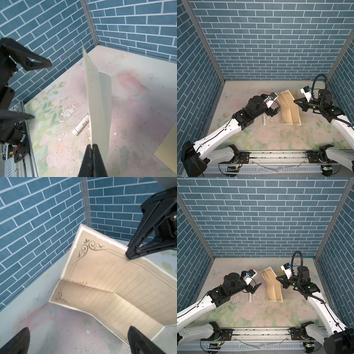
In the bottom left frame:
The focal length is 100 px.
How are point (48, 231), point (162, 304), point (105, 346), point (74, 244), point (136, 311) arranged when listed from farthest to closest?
1. point (48, 231)
2. point (105, 346)
3. point (136, 311)
4. point (162, 304)
5. point (74, 244)

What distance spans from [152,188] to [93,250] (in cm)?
55.3

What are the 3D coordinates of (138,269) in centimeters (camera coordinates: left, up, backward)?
(-8.5, -0.8, -18.3)

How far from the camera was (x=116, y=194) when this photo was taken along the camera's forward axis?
0.62m

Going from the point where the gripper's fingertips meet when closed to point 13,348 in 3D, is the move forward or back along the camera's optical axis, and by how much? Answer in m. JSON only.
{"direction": "back", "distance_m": 0.029}

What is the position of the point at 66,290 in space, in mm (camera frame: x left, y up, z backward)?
(42, -44, -179)

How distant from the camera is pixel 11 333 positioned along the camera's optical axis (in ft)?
1.18

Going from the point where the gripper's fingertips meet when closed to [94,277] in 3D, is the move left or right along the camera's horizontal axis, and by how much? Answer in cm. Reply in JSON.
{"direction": "right", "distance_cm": 2.1}

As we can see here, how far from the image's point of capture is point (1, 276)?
0.44 meters

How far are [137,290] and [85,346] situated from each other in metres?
0.25

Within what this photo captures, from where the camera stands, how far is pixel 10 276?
0.47 metres

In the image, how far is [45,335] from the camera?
34.2 cm

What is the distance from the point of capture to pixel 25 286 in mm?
551

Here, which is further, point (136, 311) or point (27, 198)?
point (27, 198)

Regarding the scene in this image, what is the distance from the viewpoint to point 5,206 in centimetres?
38.8

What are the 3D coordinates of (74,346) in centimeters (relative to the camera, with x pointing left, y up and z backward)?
(4.8, -25.4, -31.2)

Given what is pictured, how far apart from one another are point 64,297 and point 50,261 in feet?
1.69

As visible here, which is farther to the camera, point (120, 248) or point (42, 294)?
point (42, 294)

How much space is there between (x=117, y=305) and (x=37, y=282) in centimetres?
47.6

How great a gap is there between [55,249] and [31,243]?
0.539 ft

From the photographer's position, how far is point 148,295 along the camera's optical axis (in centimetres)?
19.6

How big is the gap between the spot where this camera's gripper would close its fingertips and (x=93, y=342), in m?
0.29

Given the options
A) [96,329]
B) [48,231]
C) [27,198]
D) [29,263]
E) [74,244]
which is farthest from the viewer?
[48,231]

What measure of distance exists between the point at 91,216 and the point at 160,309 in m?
0.75

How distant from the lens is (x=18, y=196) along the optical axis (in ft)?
1.36

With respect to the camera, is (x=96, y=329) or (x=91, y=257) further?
(x=96, y=329)

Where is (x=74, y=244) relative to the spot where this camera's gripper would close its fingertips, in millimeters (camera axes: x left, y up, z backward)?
(11, 86, -57)
